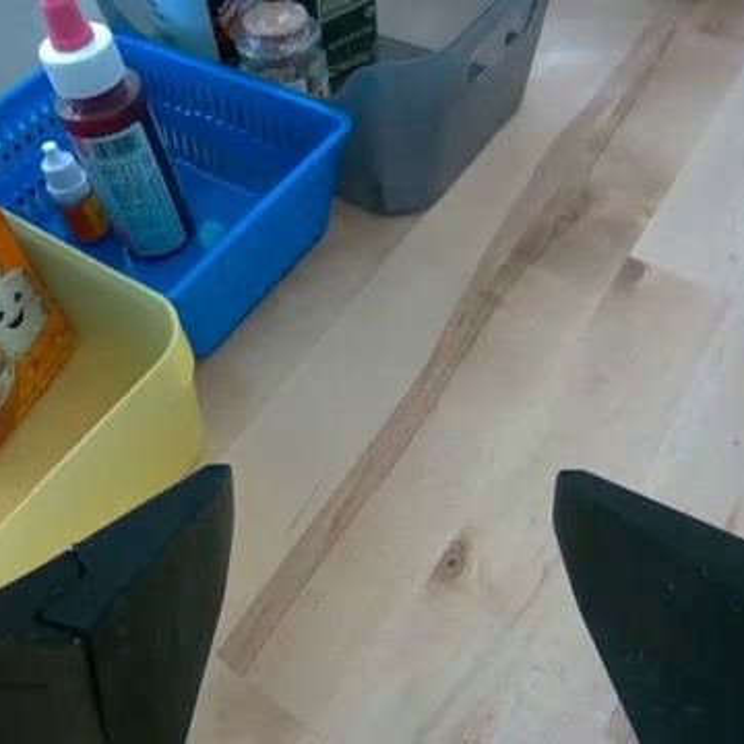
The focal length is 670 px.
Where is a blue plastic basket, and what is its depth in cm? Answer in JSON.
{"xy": [253, 137], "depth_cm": 29.7}
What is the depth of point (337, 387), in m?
0.263
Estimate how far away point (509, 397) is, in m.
0.253
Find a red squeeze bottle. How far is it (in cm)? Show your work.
Location: (96, 83)
Opposite edges: (72, 140), (147, 111)
Size in pixels = √((147 − 72)² + (140 − 111)²) = 80 px
Actual size ≈ 3.1 cm
Depth = focal length × actual size / size in pixels = 670 × 3.1 / 80 = 26.0 cm
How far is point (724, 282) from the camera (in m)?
0.271
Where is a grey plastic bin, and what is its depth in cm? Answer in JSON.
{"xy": [432, 102], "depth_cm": 26.5}
